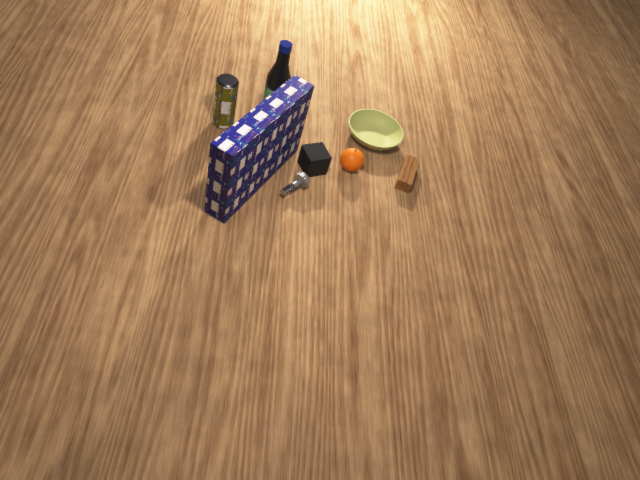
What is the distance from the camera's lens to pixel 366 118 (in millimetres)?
1444

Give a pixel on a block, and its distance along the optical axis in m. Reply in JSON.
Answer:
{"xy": [314, 159], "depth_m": 1.233}

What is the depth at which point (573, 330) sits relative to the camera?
3.845 feet

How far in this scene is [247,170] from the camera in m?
1.075

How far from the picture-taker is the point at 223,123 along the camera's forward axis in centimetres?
128.9

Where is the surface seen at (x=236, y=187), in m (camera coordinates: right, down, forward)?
(-0.174, -0.109, 1.072)

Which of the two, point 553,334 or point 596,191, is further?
point 596,191

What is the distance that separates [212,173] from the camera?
1.032 meters

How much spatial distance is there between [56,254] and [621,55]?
2242 millimetres

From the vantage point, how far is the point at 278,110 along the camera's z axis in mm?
1081

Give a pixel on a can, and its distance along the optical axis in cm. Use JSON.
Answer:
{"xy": [225, 100], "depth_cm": 123.4}

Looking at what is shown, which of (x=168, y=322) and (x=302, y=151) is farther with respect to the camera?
(x=302, y=151)

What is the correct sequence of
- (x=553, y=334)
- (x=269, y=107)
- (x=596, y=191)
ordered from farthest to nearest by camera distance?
(x=596, y=191), (x=553, y=334), (x=269, y=107)

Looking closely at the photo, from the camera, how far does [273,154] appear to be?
1169 mm

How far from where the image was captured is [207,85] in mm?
1398

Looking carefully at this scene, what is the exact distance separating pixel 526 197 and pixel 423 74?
551 millimetres

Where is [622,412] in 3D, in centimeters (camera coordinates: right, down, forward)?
(62.8, 35.8, 106.8)

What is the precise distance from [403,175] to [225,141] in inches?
20.11

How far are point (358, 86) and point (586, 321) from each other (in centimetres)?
90.2
